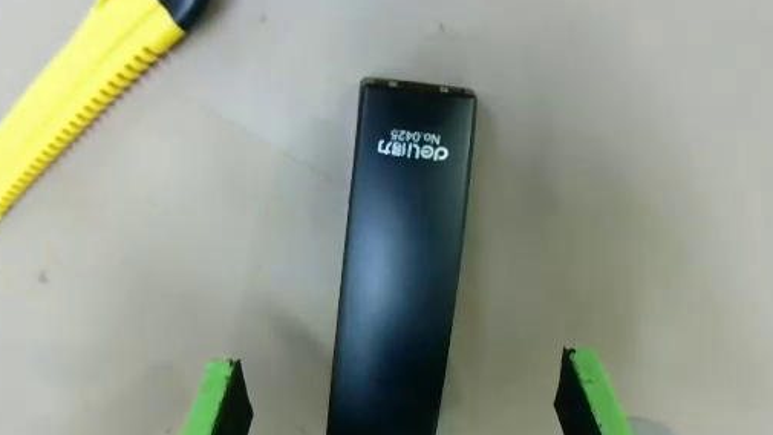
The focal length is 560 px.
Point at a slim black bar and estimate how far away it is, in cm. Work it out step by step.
Location: (415, 135)
Opposite edges: (340, 296), (453, 308)
Span in pixels = sqrt((453 - 340)^2 + (308 - 296)^2) = 114 px
Real span: about 2.6 cm
Depth = focal length * real span / span in pixels = 560 * 2.6 / 114 = 12.8 cm
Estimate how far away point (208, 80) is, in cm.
15.9
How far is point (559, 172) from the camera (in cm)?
15.8
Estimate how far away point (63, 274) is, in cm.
18.0
